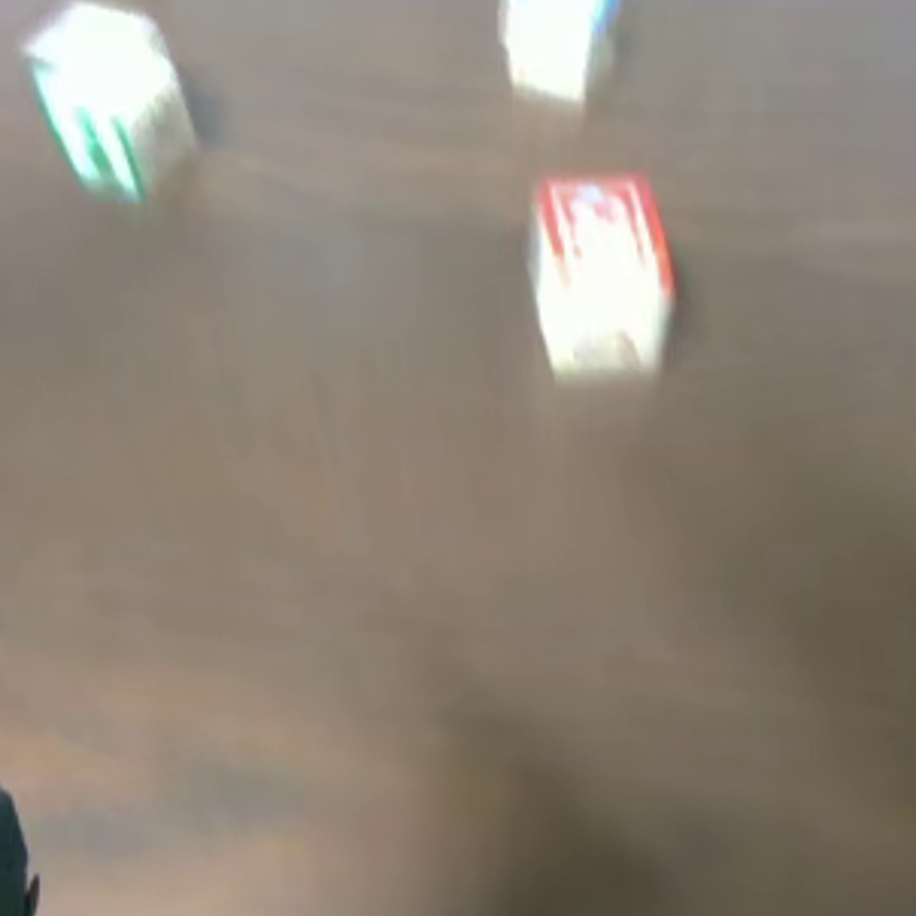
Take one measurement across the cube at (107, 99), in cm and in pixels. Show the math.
Real size ≈ 4.0 cm
Opposite edges: (52, 127), (171, 68)
Size in the image = √((171 − 52)² + (127 − 68)²) = 133 px
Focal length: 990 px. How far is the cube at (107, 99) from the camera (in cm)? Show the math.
Depth = focal length × real size ÷ size in the image = 990 × 4.0 ÷ 133 = 29.8 cm
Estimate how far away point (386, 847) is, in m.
0.200
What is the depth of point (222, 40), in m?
0.361
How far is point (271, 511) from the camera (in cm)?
24.5
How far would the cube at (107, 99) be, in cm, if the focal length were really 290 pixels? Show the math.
Depth = focal length × real size ÷ size in the image = 290 × 4.0 ÷ 133 = 8.7 cm
